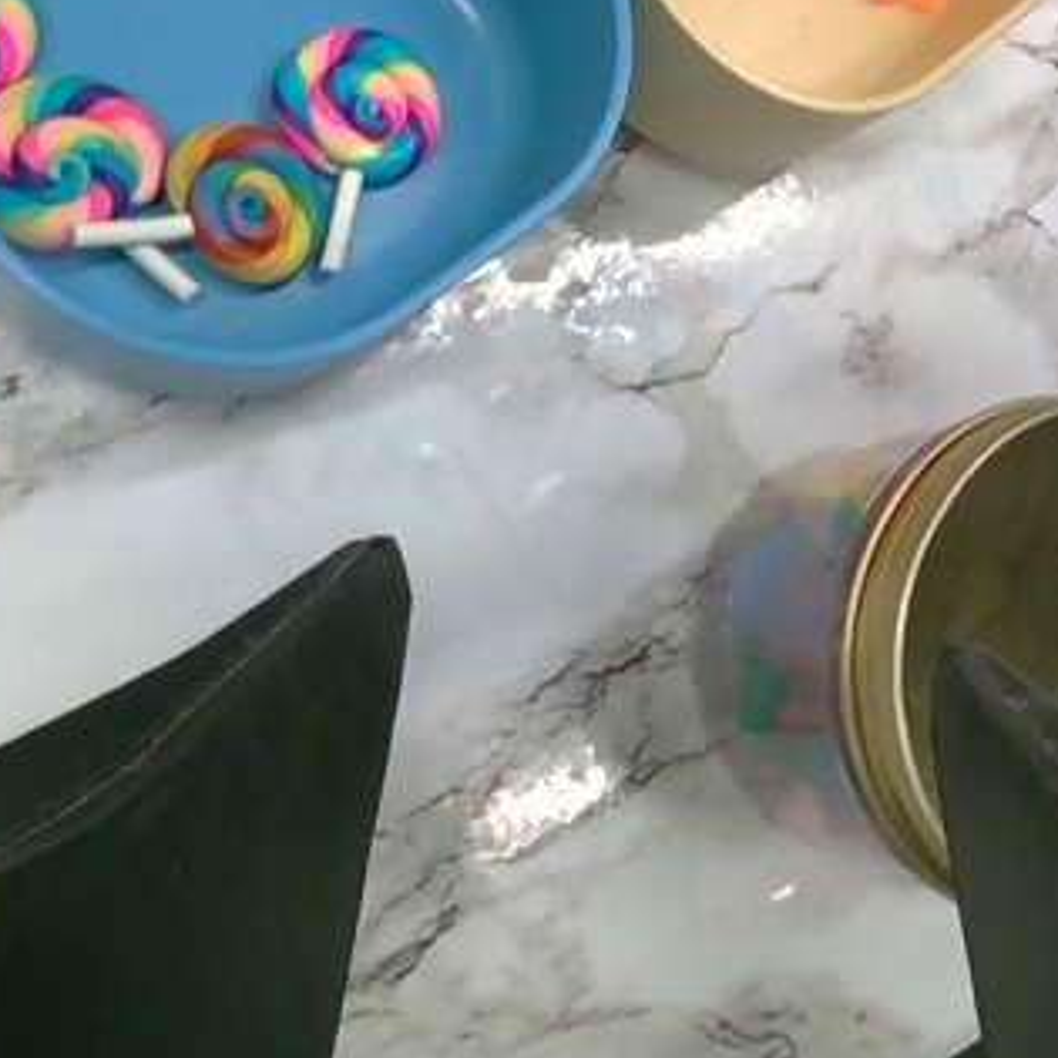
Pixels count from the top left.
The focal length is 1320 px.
For the rainbow swirl lollipop @ 357,102, is its width over 13 mm? Yes.
What is the distance between the camera and the gold lid? I need it in millimetres. 201 mm.
Can you tell how far the rainbow swirl lollipop @ 357,102 is from the camera? I need it in millimetres. 214 mm.
